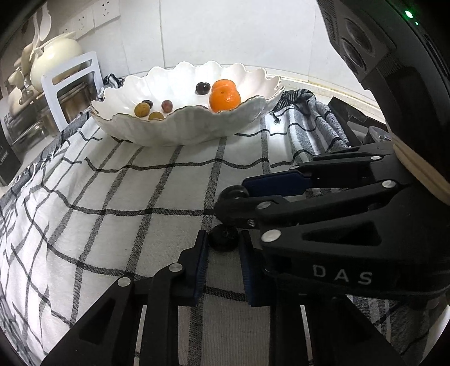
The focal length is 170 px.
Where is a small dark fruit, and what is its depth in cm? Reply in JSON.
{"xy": [224, 238], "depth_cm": 11.8}
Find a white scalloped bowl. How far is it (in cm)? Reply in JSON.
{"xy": [179, 132], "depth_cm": 14.9}
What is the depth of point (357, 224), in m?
0.039
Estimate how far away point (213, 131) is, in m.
0.163
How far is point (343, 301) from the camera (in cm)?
4.3
